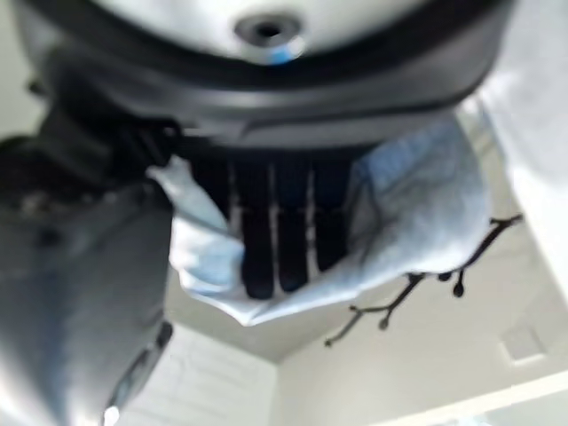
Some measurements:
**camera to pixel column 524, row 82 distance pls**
0.074 meters

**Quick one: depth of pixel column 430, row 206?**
0.091 meters

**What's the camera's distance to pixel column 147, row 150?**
0.064 meters

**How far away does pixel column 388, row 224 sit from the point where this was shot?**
0.096 meters

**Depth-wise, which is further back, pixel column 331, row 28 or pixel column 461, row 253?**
pixel column 461, row 253

